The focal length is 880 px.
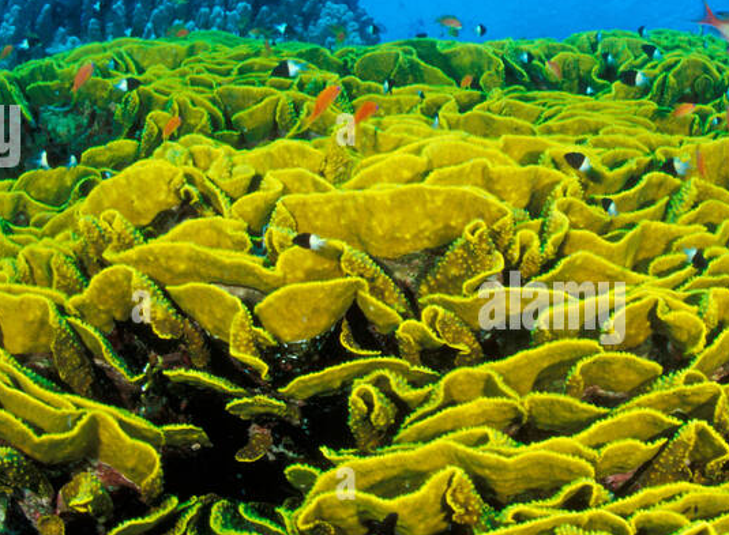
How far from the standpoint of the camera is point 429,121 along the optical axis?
393 cm

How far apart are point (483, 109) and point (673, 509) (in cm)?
235

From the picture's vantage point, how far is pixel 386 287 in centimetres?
256

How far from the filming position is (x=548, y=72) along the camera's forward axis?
210 inches

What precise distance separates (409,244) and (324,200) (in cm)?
28

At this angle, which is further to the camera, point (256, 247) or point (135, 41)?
point (135, 41)

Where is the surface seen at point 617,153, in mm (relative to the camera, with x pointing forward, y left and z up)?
(3434, -999, 455)

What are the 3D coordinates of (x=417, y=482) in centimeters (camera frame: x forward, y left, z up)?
(212, -13, -52)

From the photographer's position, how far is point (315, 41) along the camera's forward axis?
991 centimetres

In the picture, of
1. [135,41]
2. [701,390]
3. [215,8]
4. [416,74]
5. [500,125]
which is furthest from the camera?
[215,8]

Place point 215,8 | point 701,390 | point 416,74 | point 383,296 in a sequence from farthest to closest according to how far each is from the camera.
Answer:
point 215,8
point 416,74
point 383,296
point 701,390

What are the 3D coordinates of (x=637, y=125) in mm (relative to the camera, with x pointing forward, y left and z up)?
(3920, -1228, 644)

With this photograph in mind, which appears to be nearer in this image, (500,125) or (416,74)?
(500,125)

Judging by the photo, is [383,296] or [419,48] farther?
[419,48]

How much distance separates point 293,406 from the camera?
2.59 m

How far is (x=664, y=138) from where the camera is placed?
366 cm

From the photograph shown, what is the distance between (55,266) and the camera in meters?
3.01

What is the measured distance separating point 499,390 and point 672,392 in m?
0.44

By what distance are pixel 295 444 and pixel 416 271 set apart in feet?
2.10

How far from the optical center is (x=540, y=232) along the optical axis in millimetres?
2728

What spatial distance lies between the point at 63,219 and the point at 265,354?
1.07 metres

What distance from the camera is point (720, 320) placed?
2.42 meters

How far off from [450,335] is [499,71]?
118 inches
